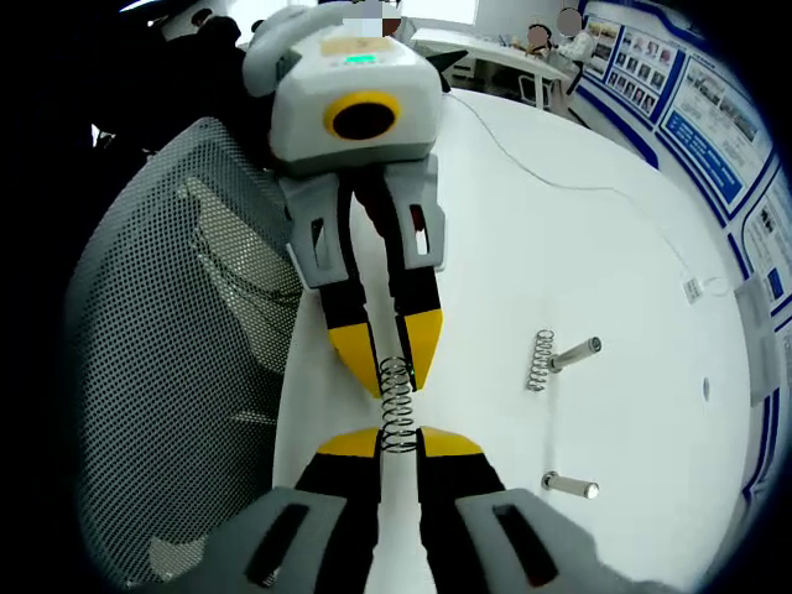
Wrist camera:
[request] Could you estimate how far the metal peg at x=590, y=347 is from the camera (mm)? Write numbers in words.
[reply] One hundred forty-six millimetres.
